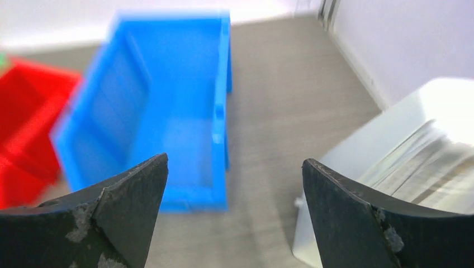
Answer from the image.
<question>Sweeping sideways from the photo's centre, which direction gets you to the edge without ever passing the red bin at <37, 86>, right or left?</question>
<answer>right</answer>
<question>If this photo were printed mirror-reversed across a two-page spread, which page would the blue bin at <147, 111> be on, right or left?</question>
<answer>right</answer>
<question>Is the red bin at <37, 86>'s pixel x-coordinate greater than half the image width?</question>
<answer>no</answer>
